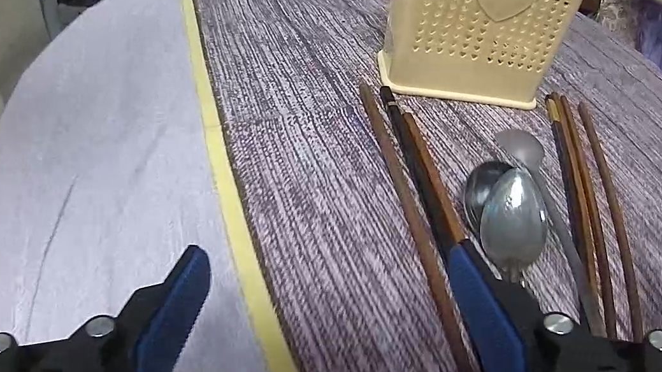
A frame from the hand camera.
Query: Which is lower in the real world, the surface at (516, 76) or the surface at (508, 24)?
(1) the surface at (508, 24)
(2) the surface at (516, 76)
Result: (2)
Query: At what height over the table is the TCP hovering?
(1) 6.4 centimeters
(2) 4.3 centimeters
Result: (2)
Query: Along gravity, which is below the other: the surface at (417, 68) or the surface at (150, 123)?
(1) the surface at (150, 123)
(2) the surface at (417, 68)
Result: (1)
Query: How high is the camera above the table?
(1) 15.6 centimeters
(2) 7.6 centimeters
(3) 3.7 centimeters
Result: (1)
